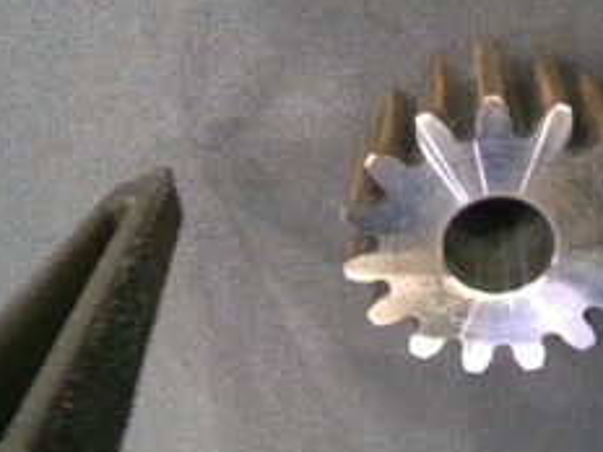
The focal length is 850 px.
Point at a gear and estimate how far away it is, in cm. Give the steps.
Position in the image: (500, 193)
Opposite edges: (463, 364), (548, 58)
Size in the image = √((548 - 463)² + (364 - 58)²) = 318 px
Physical size ≈ 4.5 cm
Distance = focal length · physical size / size in the image = 850 · 4.5 / 318 = 12.0 cm
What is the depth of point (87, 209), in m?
0.145
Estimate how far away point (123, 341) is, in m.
0.100
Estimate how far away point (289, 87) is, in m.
0.133
